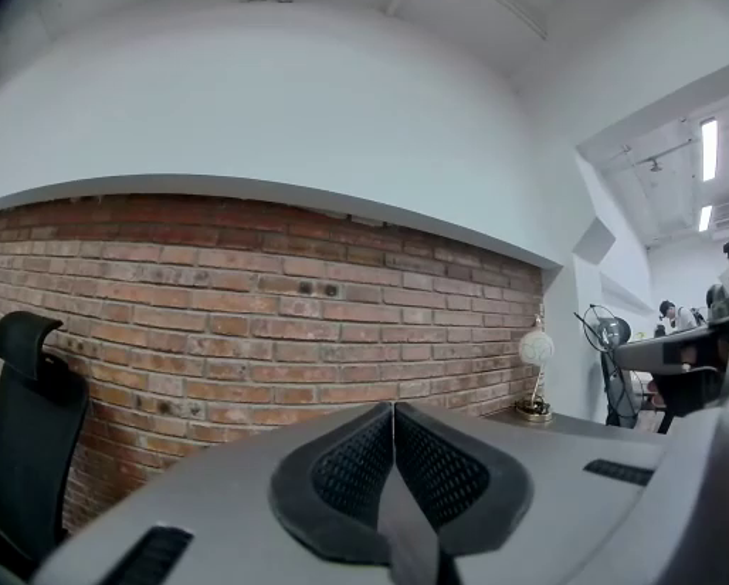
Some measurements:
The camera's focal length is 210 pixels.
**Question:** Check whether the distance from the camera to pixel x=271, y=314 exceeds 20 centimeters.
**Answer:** yep

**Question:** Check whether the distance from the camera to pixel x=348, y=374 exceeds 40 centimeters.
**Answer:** yep

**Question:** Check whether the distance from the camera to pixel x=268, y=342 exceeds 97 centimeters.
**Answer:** nope

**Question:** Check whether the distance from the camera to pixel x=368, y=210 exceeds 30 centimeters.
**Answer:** yep

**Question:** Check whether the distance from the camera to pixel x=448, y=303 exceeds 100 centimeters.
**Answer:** nope

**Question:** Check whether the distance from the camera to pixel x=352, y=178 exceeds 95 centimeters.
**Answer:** nope

